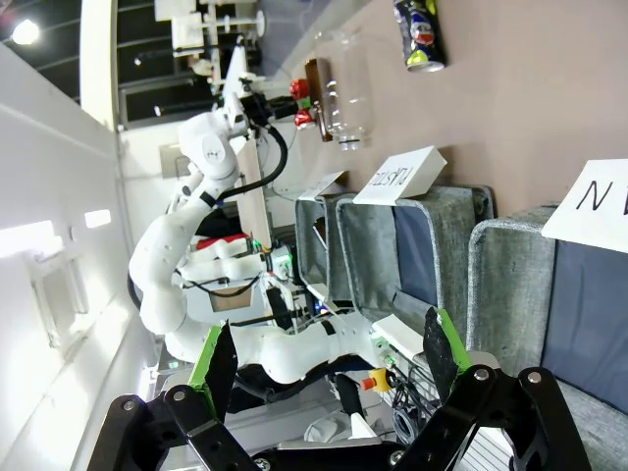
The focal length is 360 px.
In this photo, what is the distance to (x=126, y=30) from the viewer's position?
4.666 meters

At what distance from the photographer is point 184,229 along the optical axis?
80.3cm

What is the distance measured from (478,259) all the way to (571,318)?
0.425 ft

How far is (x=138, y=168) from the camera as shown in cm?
519.8

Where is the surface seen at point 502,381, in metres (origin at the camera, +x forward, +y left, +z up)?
(0.096, -0.059, -0.044)

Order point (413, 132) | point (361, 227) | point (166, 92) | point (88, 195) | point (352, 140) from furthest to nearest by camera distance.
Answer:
point (166, 92)
point (88, 195)
point (352, 140)
point (361, 227)
point (413, 132)

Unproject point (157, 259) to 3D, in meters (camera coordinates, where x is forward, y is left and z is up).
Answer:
(0.744, 0.347, -0.039)

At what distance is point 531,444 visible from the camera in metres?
0.075

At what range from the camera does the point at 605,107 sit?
0.223m

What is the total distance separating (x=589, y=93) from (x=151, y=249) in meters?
0.811

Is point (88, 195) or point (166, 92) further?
point (166, 92)

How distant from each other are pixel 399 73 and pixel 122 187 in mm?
5580

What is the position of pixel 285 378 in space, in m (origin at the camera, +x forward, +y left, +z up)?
(0.866, 0.073, -0.346)

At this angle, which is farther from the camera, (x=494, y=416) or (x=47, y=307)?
(x=47, y=307)

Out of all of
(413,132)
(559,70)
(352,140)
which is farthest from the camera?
(352,140)

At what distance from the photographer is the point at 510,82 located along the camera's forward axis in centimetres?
32.4

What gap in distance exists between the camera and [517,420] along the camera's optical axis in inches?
3.34

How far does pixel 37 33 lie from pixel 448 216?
6.305 meters

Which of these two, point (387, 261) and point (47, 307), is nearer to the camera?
point (387, 261)

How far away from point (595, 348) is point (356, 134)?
0.583m

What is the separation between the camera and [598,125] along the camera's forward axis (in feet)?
0.778

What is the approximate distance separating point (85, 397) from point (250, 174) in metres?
2.269

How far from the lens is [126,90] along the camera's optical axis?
4897 millimetres
